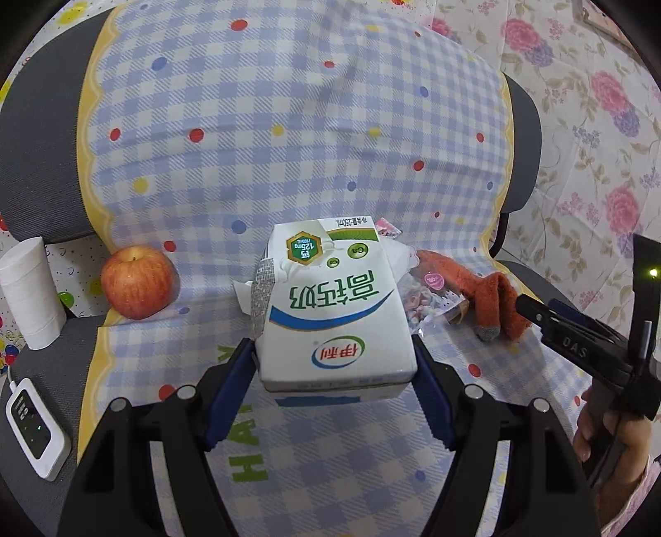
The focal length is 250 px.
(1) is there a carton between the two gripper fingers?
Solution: yes, there's a carton between them.
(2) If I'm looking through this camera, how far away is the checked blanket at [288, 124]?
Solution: 19.3 cm
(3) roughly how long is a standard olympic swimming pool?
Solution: 50 metres
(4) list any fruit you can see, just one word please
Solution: apple
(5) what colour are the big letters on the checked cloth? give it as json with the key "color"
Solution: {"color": "green"}
